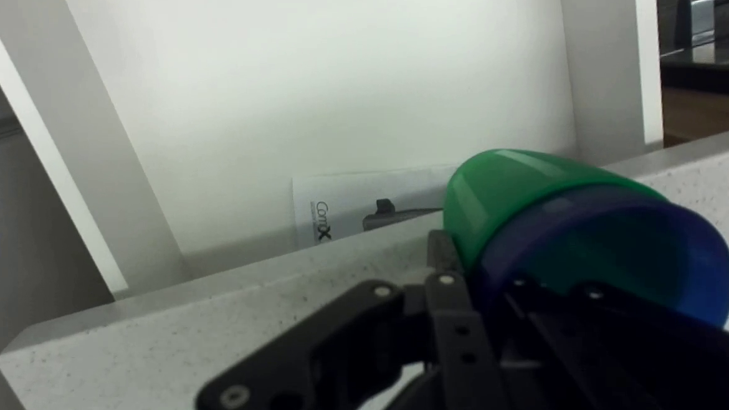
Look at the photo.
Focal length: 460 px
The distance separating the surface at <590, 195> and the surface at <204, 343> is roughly 21.6 centimetres.
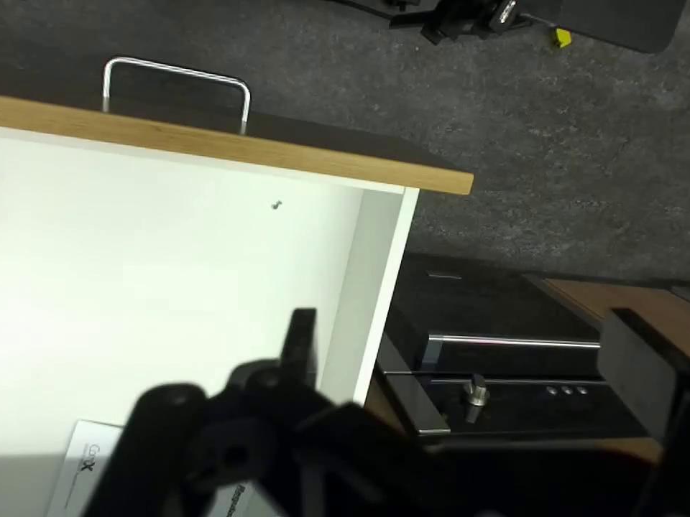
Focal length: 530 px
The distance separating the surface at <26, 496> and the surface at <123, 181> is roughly 35.7 centimetres.
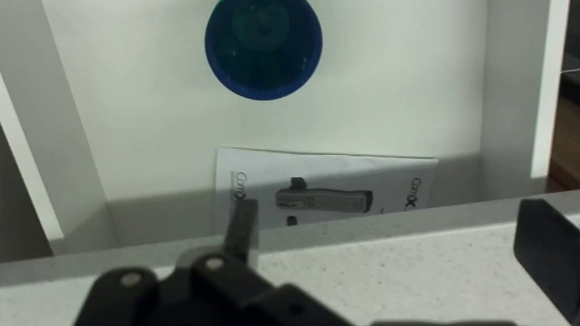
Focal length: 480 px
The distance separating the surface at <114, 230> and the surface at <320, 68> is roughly 25.9 centimetres.
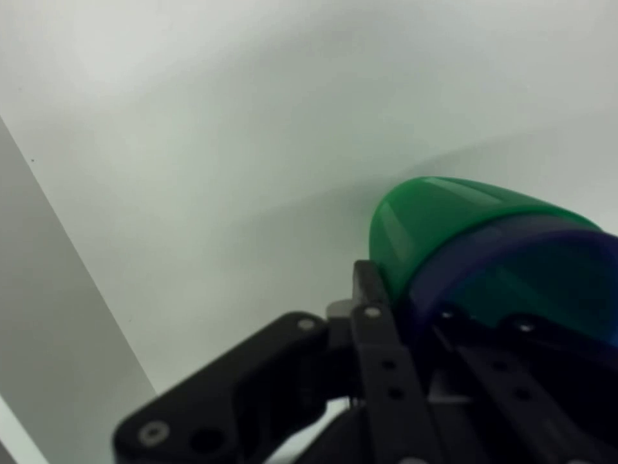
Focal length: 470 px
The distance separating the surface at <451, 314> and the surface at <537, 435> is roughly 5.2 centimetres.
